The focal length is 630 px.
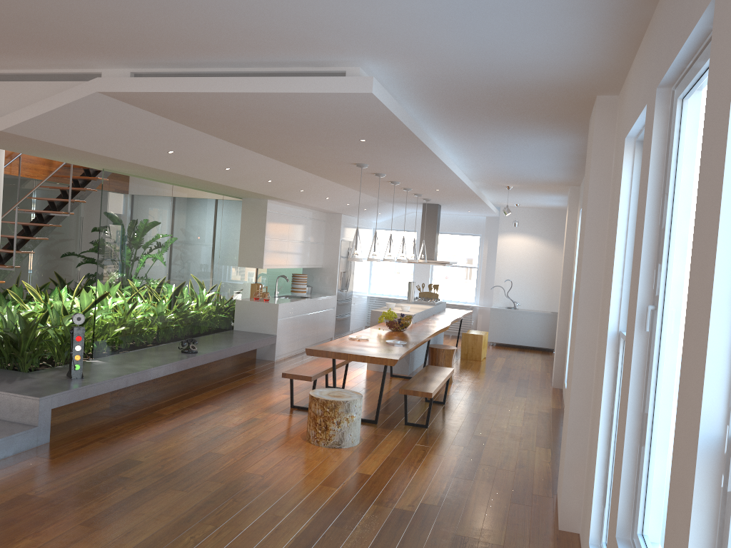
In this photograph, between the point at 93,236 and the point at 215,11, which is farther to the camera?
the point at 93,236

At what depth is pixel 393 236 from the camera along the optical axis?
13798 mm

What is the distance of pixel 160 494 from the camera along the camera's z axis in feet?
13.3

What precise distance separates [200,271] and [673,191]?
670 centimetres

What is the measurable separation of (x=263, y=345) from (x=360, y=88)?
557cm

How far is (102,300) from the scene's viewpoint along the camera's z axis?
6362 millimetres

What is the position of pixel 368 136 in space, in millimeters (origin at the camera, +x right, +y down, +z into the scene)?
(25, -1050, 4836)

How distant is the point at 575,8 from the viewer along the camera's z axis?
2.58 metres

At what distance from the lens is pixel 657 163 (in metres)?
2.32

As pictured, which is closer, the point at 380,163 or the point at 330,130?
the point at 330,130

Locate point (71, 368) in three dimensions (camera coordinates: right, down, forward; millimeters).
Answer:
(-2521, 812, 5432)

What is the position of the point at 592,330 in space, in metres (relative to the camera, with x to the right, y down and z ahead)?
(1.39, 0.34, 3.90)

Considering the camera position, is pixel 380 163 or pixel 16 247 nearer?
pixel 380 163

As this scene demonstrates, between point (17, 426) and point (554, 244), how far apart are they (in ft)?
32.5

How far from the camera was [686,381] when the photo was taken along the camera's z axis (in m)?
1.47

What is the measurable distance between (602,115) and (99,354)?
515cm

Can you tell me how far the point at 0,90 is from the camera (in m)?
4.35

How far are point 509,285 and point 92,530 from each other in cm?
1003

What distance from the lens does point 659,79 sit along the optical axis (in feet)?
7.47

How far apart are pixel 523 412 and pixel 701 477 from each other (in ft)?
19.3

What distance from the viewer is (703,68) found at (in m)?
1.89

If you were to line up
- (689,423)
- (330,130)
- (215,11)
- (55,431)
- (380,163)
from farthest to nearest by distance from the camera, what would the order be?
(380,163) > (55,431) > (330,130) > (215,11) > (689,423)

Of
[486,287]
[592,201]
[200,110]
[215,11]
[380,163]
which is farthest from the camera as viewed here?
[486,287]
